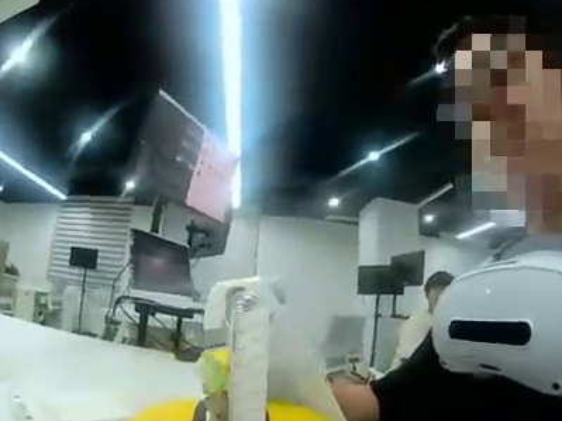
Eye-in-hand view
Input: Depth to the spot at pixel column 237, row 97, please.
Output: That's 2.36 metres.
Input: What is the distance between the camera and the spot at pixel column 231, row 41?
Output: It's roughly 1.78 metres from the lens.
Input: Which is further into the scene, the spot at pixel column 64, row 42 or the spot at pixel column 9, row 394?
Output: Probably the spot at pixel column 64, row 42.
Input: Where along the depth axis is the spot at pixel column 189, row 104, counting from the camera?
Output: The camera is 2.83 metres from the spot at pixel column 189, row 104.
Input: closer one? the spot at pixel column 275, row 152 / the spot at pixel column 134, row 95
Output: The spot at pixel column 134, row 95, by the look of it.
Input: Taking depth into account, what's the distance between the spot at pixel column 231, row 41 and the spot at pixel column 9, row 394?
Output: Straight line: 2.10 metres.
